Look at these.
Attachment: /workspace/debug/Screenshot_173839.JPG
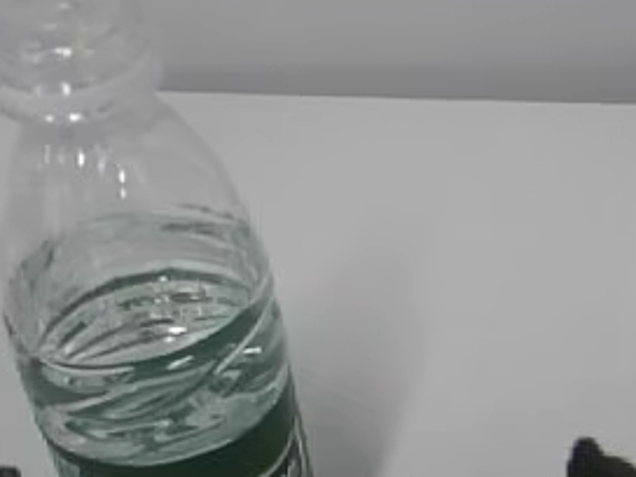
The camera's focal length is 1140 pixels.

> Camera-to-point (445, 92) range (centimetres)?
Somewhere near 54.7 cm.
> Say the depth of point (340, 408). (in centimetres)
Approximately 36.8 cm.
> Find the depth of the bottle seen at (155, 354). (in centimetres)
I'd say 23.7 cm.
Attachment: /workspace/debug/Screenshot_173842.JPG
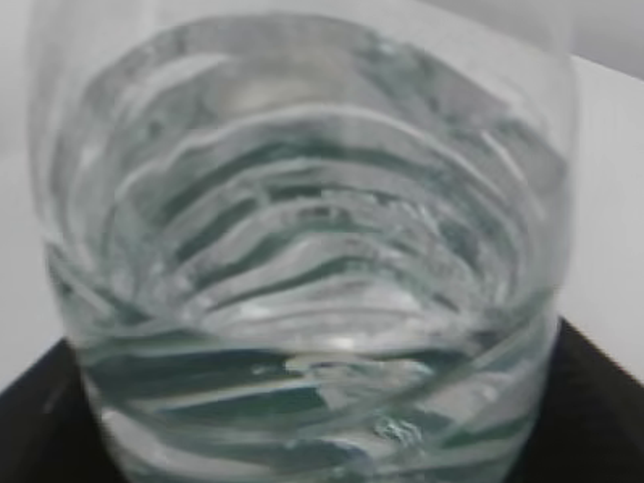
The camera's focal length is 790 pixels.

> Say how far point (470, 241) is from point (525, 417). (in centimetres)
approx 13.9 cm
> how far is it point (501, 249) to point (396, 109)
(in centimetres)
It's about 8.0 cm.
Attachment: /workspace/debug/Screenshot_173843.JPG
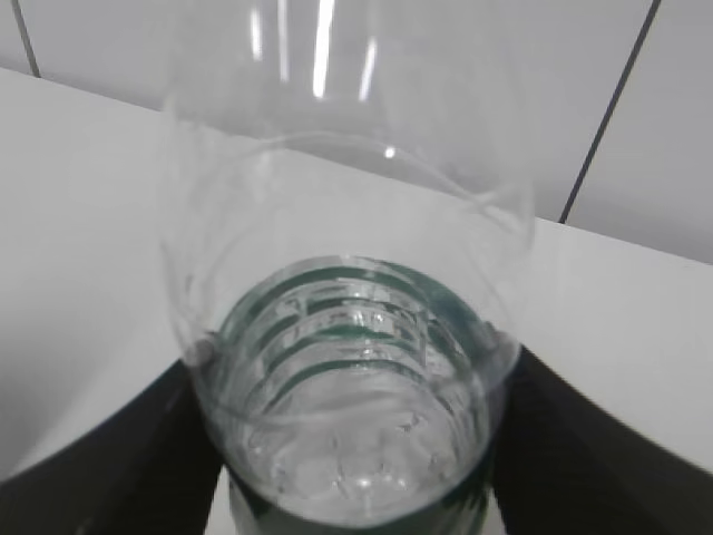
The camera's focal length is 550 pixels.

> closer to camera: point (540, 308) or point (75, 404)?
point (75, 404)
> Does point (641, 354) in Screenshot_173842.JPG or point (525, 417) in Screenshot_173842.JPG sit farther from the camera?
Point (641, 354) in Screenshot_173842.JPG, I'd say.
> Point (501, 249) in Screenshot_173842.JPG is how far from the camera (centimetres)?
24.2 cm or so.
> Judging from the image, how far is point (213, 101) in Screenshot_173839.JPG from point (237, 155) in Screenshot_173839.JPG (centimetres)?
5.5 cm or so.
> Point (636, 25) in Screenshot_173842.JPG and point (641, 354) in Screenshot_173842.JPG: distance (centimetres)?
They're about 18.4 cm apart.
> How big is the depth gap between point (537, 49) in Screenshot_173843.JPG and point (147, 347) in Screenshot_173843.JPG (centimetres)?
Around 4.7 cm, I think.
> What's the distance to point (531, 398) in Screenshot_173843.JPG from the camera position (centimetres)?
It's roughly 9.0 cm from the lens.
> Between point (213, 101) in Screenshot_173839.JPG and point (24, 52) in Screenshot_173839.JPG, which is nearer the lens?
Going with point (24, 52) in Screenshot_173839.JPG.
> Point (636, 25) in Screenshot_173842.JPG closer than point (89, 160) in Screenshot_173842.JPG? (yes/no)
no
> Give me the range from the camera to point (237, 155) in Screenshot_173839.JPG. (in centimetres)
The depth is 51.0 cm.
